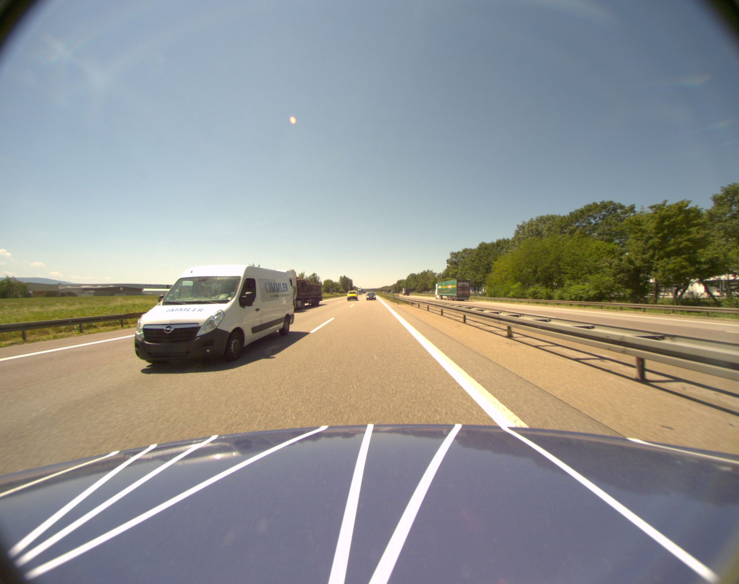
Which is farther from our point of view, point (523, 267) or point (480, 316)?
point (523, 267)

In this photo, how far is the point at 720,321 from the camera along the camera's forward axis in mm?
16204

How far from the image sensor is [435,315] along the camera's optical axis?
16792mm

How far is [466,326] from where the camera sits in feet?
38.2

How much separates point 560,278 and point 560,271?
1308 millimetres

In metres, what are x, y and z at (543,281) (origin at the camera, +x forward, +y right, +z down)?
(40.34, 26.78, -2.02)

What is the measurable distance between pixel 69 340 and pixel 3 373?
6.09 meters

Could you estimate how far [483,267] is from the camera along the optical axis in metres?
78.8

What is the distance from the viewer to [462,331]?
1008 cm

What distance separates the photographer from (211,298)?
24.6 ft

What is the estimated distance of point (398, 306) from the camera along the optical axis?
2642 cm

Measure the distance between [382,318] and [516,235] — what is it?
62.7 m

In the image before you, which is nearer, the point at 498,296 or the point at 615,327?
the point at 615,327

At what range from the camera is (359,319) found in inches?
616

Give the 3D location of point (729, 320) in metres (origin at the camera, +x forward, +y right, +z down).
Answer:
(16.28, 22.49, 1.63)

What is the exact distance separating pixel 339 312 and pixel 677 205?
1162 inches

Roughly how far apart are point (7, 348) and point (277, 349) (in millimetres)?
10288

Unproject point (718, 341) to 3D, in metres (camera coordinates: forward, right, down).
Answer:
(8.90, 11.91, 1.60)

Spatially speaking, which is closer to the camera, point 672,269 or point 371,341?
point 371,341

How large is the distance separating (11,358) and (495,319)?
14822 mm

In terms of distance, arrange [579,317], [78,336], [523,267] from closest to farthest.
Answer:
[78,336] < [579,317] < [523,267]

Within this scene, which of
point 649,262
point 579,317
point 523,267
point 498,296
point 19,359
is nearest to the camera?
point 19,359

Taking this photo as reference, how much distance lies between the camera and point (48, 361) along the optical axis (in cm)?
731
